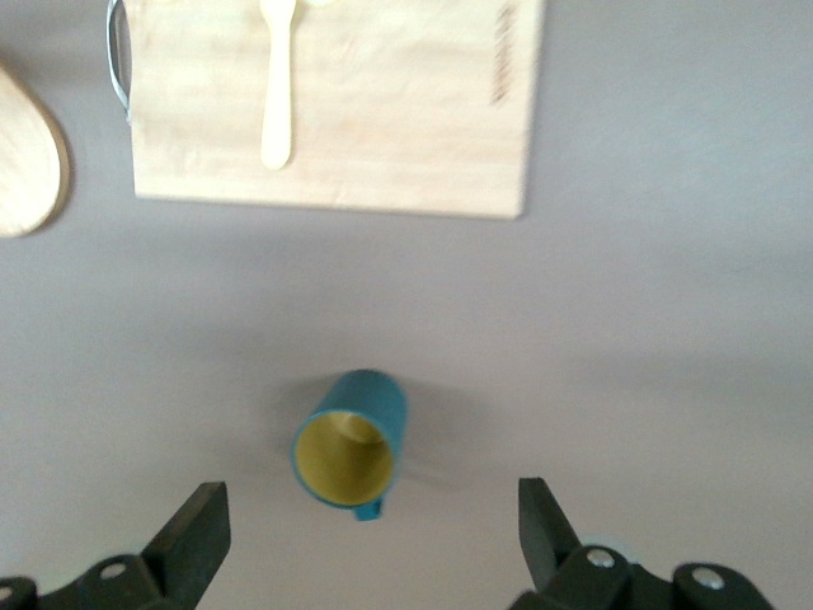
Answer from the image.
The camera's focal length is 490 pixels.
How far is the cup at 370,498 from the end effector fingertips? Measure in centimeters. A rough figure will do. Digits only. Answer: 23
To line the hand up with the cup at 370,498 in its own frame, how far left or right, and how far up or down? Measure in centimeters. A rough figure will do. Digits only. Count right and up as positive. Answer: [-2, -11]
